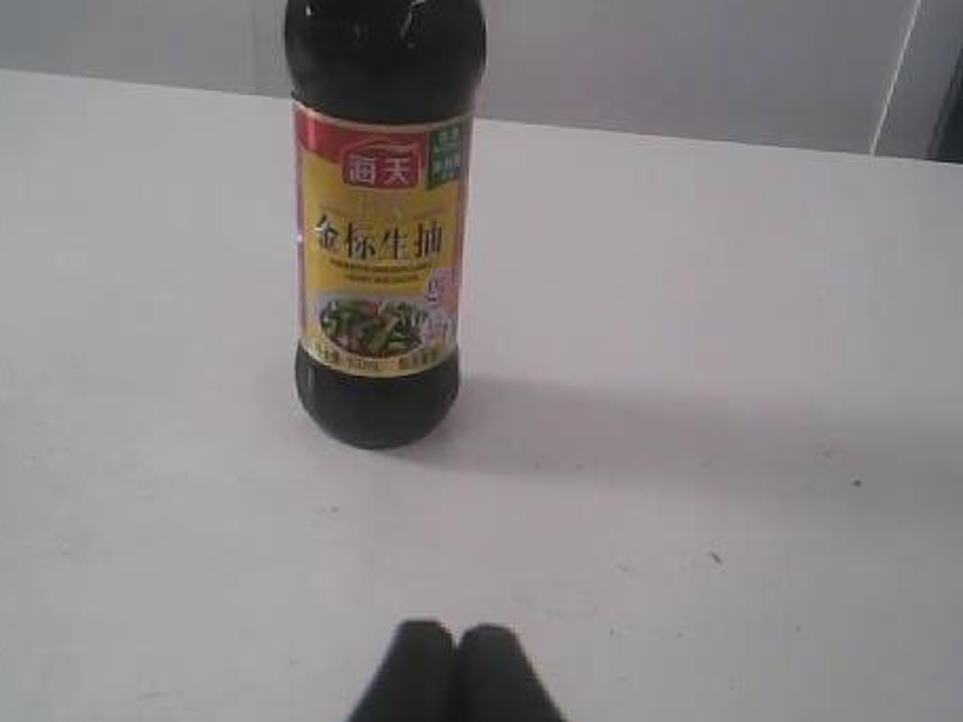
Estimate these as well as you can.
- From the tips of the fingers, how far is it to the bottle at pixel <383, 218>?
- Close to 24.2 centimeters.
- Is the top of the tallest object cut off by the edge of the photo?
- Yes, it is.
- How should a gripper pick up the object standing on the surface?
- Grip it firmly around its middle and keep it upright.
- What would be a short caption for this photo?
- Dark bottle with a yellow label on a white table
